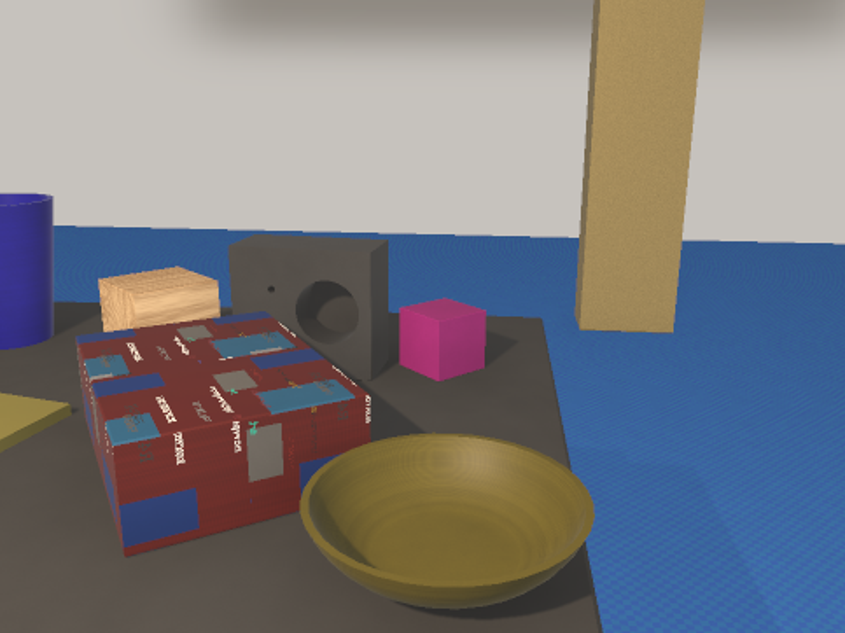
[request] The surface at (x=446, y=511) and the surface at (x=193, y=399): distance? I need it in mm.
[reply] 116
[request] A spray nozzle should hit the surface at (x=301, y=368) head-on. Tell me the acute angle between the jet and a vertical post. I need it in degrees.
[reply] 0
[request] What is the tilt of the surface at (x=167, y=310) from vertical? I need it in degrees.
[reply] 0
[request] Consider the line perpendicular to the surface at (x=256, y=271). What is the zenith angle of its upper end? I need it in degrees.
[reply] 90
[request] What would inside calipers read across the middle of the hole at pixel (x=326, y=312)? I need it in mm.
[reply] 41
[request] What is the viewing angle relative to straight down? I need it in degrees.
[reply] 73
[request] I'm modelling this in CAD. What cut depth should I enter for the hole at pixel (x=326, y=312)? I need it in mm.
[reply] 26
